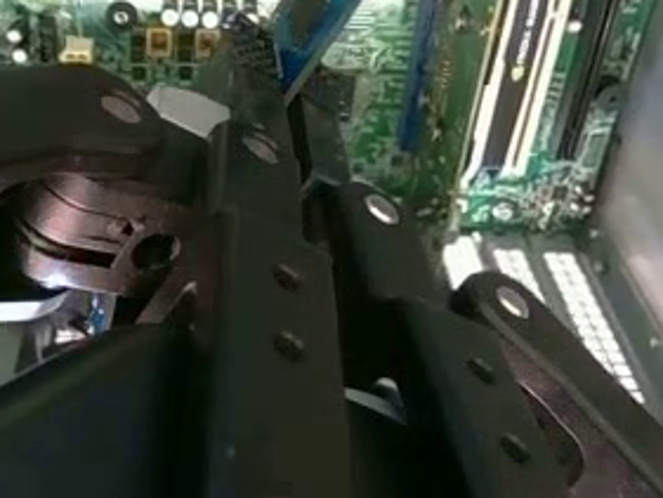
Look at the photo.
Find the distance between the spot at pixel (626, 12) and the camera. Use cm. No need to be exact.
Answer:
The camera is 35 cm from the spot at pixel (626, 12).
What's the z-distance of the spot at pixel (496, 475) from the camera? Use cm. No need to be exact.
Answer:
Roughly 8 cm from the viewpoint.
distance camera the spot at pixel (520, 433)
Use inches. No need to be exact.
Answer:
Somewhere near 4 in.
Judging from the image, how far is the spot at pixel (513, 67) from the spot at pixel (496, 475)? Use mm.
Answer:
My estimate is 216 mm.
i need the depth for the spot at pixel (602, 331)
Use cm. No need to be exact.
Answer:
The camera is 37 cm from the spot at pixel (602, 331).
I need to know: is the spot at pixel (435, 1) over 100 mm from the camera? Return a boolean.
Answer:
true
